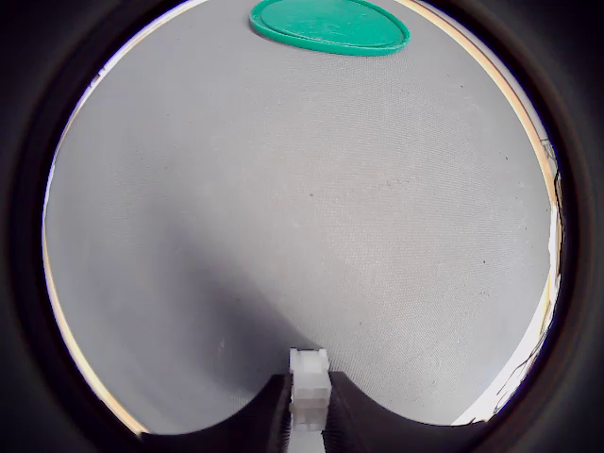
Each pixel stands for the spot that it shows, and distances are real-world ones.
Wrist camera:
The distance from point (168, 278) to point (408, 247) is 8cm.
Point (427, 64) appears at a camera distance of 9cm.
Seen from the camera, point (408, 247) lies at a depth of 8cm.
Looking through the camera, point (277, 289) is about 8cm away.
Between point (277, 289) and point (427, 64), the distance is 13cm.
The estimated depth of point (215, 246) from the camera is 8cm.
In this image, the depth of point (506, 291) is roughly 9cm.
The estimated distance from point (215, 246) to point (506, 291) is 13cm.
